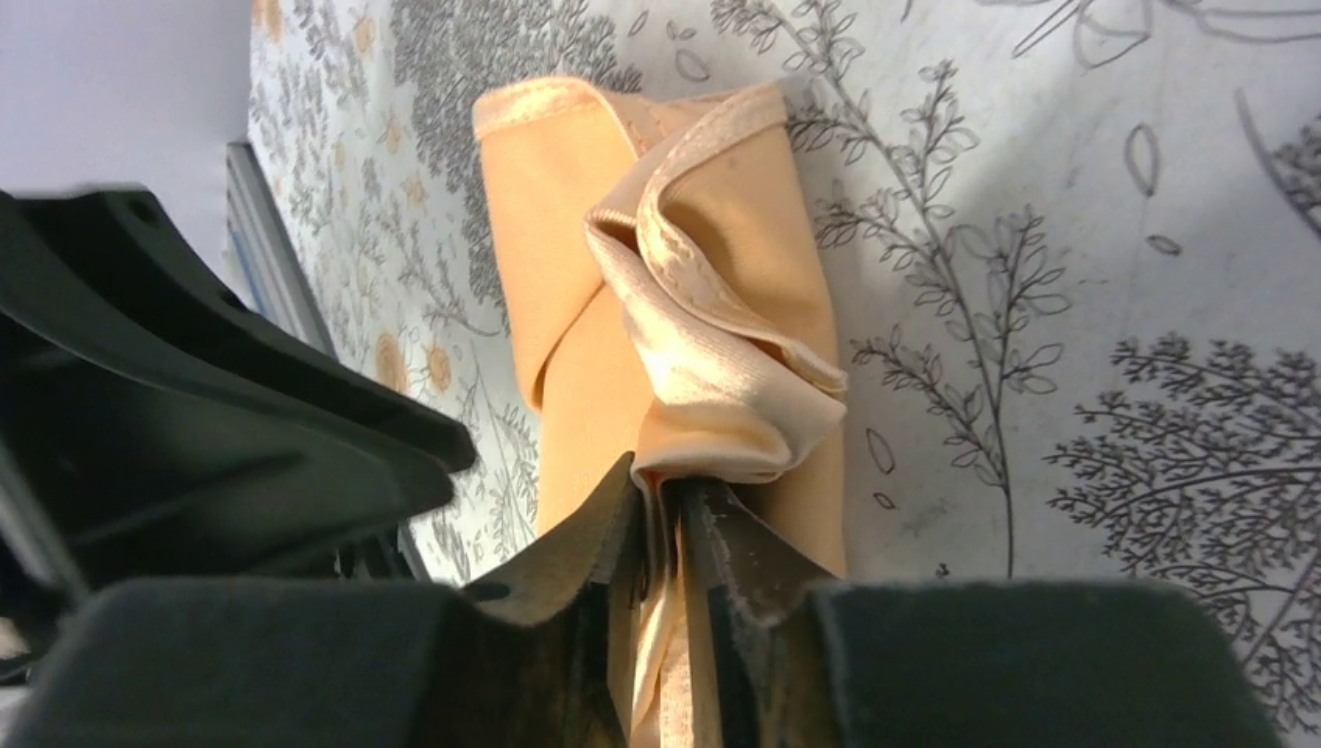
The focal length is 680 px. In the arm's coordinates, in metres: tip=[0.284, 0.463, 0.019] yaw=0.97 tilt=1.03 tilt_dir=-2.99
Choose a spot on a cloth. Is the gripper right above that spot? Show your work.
Cloth: pixel (667, 296)
Going straight down, the gripper lands at: (704, 453)
Gap right in the image ≈ 0.023 m, after correcting for the viewing angle (in raw pixels, the point is left of the landing spot)
Gap up in the image ≈ 0.039 m
Image right, in the arm's axes = (cos(yaw), sin(yaw)) = (cos(0.97), sin(0.97)) = (0.565, 0.825)
Image up, in the arm's axes = (-sin(yaw), cos(yaw)) = (-0.825, 0.565)
Move = gap right × image right + gap up × image up = 0.023 × (0.565, 0.825) + 0.039 × (-0.825, 0.565) = (-0.019, 0.041) m
Target = tip + move = (0.284, 0.463) + (-0.019, 0.041) = (0.265, 0.504) m
Length of the move = √((-0.019)² + 0.041²) = 0.045 m
Lined up (within 0.02 m)? 0.045 ≥ 0.02, so no
